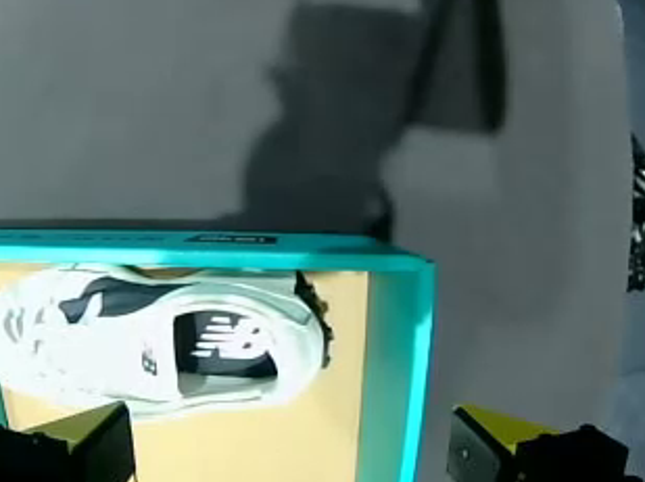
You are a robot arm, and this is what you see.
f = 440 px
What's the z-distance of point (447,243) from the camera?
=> It's roughly 14.4 in from the lens.
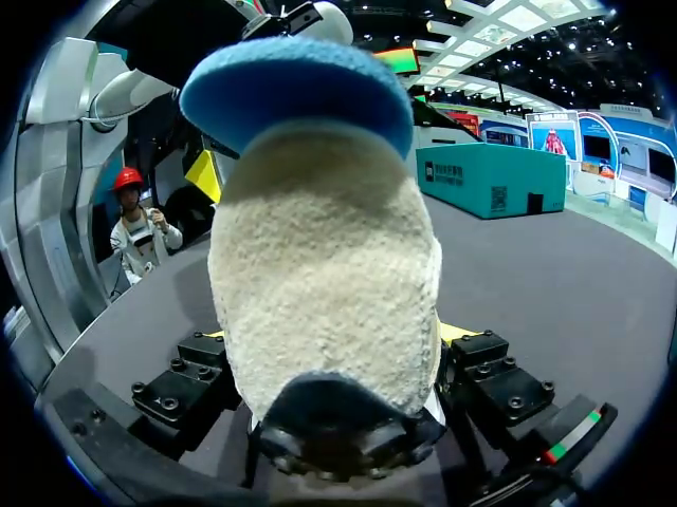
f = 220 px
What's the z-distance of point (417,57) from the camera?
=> It's roughly 170.2 in from the lens.
